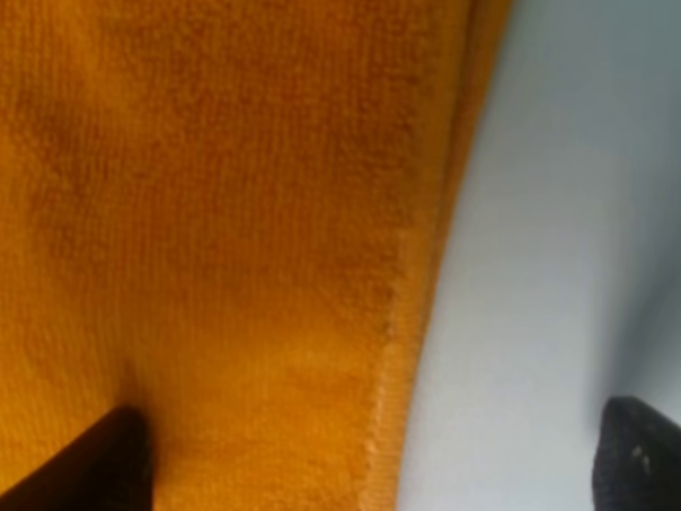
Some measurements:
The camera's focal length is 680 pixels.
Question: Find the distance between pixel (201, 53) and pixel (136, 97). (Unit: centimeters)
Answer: Around 1.2 centimetres.

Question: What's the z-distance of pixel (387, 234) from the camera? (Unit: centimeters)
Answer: Around 10.6 centimetres.

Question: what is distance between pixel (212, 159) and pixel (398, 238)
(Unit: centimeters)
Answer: Around 3.1 centimetres.

